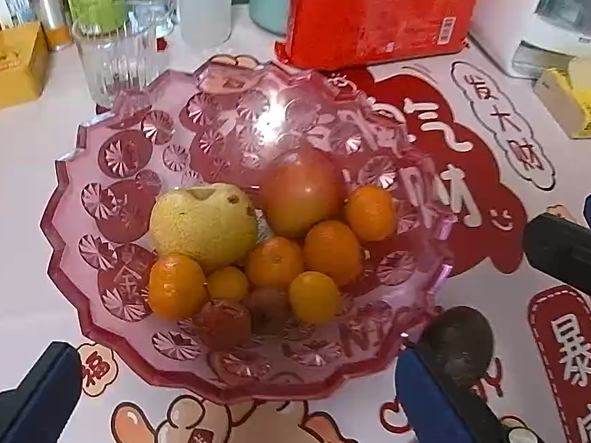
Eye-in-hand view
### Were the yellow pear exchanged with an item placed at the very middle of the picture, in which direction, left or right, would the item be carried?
Left.

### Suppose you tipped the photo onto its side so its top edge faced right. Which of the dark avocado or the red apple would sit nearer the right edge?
The red apple.

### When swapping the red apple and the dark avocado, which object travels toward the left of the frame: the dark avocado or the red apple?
The dark avocado.

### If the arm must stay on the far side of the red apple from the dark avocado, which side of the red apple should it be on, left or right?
Left.

